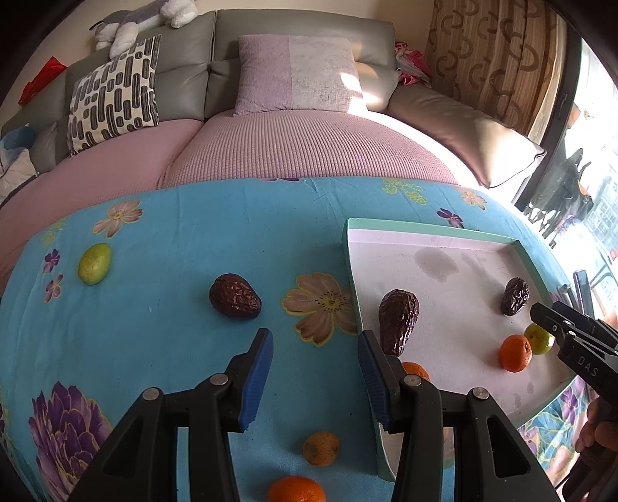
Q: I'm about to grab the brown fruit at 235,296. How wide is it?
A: It measures about 4.5 cm.
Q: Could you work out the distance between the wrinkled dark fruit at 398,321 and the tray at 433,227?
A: ~14.1 cm
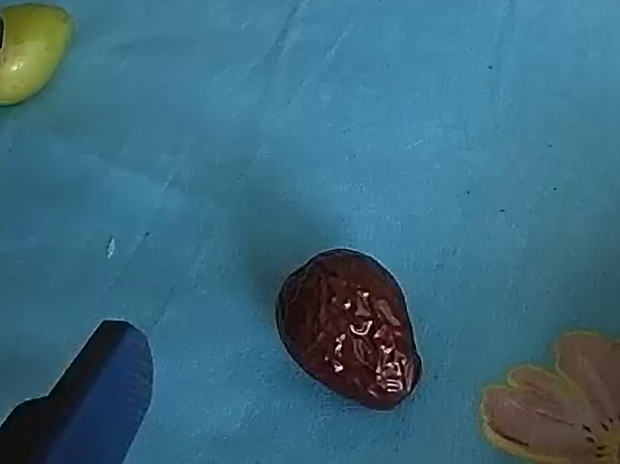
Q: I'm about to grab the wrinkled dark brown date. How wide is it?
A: It measures about 3.3 cm.
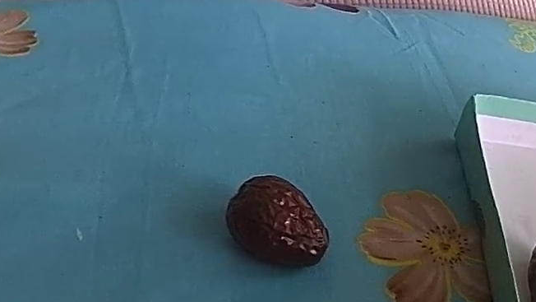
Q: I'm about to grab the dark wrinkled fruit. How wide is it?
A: It measures about 4.5 cm.
